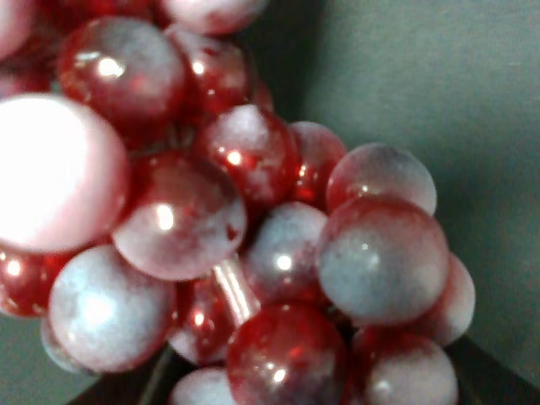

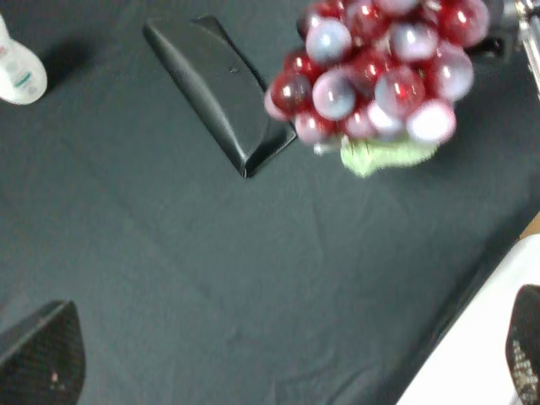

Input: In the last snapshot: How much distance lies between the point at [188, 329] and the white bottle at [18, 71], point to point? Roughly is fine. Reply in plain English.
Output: Approximately 27 cm.
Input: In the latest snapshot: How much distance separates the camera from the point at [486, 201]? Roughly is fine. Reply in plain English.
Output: Its depth is about 50 cm.
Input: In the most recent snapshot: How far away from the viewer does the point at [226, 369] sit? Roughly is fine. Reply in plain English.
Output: It's roughly 45 cm from the lens.
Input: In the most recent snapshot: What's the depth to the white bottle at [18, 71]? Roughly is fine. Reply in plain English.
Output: 45 cm.
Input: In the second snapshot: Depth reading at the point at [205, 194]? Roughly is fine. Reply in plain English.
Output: 49 cm.
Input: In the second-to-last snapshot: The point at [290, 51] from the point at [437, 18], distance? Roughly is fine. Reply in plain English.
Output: I'd say 5 cm.
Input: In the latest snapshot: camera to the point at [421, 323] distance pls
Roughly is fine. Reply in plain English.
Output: Maybe 47 cm.
